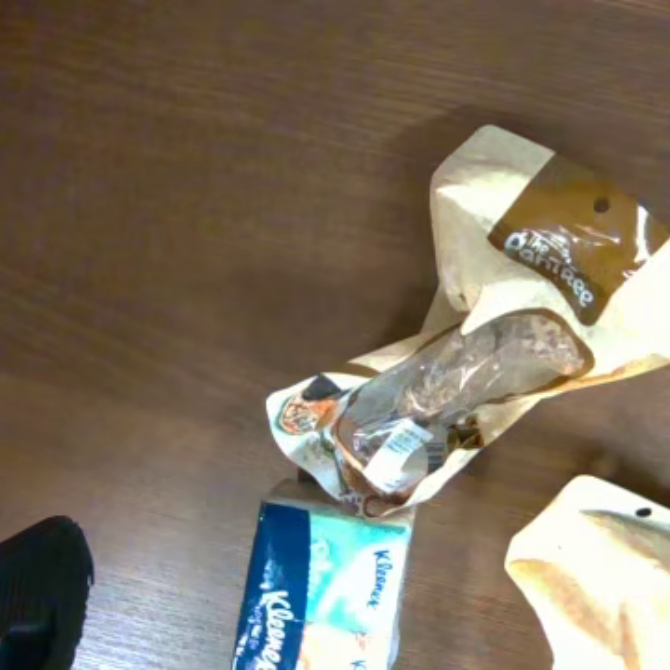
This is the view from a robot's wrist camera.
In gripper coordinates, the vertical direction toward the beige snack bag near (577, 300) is down.
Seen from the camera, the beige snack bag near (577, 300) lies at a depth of 29.4cm.
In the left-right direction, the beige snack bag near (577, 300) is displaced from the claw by 7.9cm right.
